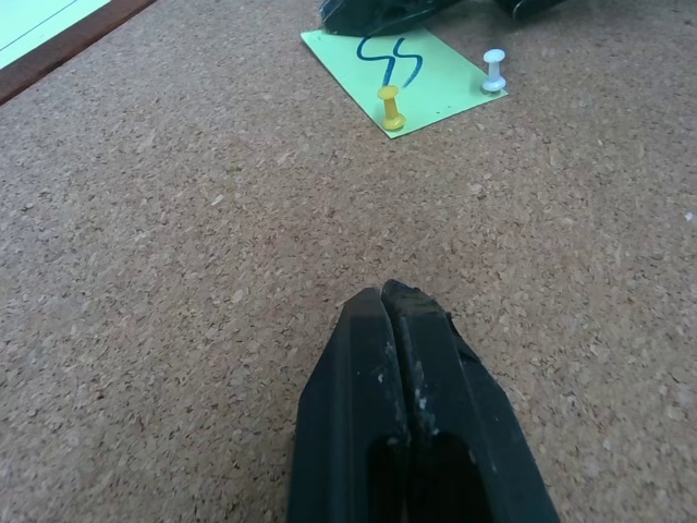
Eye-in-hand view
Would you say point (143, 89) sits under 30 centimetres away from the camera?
Yes

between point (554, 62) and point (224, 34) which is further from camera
Point (224, 34)

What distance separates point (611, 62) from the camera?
16.4 centimetres

